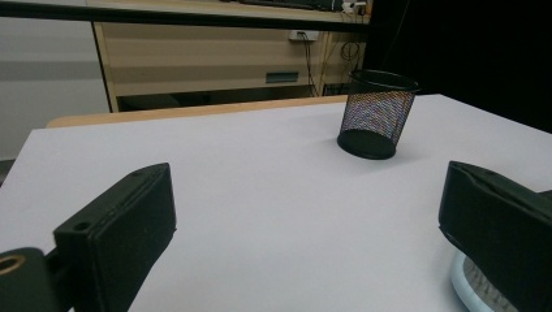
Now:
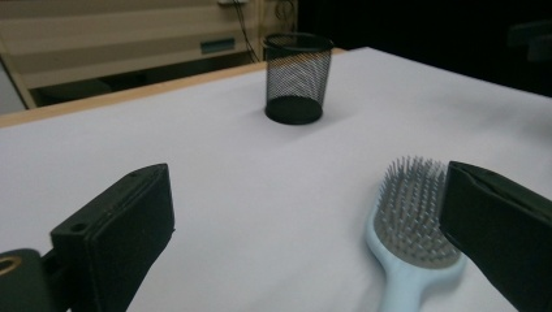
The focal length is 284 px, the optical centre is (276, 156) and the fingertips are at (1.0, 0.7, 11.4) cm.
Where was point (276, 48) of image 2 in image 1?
[362, 82]
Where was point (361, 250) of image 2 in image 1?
[442, 294]
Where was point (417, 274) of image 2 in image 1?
out of view
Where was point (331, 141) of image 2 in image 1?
[404, 179]
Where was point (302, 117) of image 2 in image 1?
[375, 152]
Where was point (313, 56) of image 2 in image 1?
[395, 95]
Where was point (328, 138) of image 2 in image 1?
[401, 176]
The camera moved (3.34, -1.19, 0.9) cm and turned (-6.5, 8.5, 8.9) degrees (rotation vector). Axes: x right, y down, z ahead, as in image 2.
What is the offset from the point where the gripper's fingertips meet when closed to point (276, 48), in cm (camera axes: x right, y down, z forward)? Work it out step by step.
Match in image 1: (362, 82)
Lens distortion: small
Without the rotation = (362, 82) rotated by (6.5, -8.5, -8.9) degrees = (305, 40)
Parallax in x = 305 - 276 = 29 px
Pixels from centre = 305 - 276 = 29 px
Depth = (focal length * move right - pixels from centre * move ahead) / parallax = (284 * 3.34 - 29 * 0.9) / 29 = (948.56 - 26.1) / 29 = 922.46 / 29 = 31.8 cm
Right of the camera = (x - centre x) * depth / focal length = (276 - 276) * 31.8 / 284 = 0.0 cm
Down from the camera = (y - centre y) * depth / focal length = (48 - 156) * 31.8 / 284 = -12.1 cm
Offset = (right, down, depth) - fingertips = (0.0, -12.1, 31.8) - (1.0, 0.7, 11.4) = (-1.0, -12.8, 20.4) cm
If I closed now, would that point be between the fingertips? no
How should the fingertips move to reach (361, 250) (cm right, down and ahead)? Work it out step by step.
Match in image 1: (442, 294)
Lens distortion: small
Without the rotation = (442, 294) rotated by (6.5, -8.5, -8.9) degrees = (399, 227)
Parallax in x = 399 - 361 = 38 px
Pixels from centre = 399 - 276 = 123 px
Depth = (focal length * move right - pixels from centre * move ahead) / parallax = (284 * 3.34 - 123 * 0.9) / 38 = (948.56 - 110.7) / 38 = 837.86 / 38 = 22.0 cm
Right of the camera = (x - centre x) * depth / focal length = (361 - 276) * 22.0 / 284 = 6.6 cm
Down from the camera = (y - centre y) * depth / focal length = (250 - 156) * 22.0 / 284 = 7.3 cm
Offset = (right, down, depth) - fingertips = (6.6, 7.3, 22.0) - (1.0, 0.7, 11.4) = (5.6, 6.6, 10.6) cm
If I closed now, would that point be between the fingertips? no
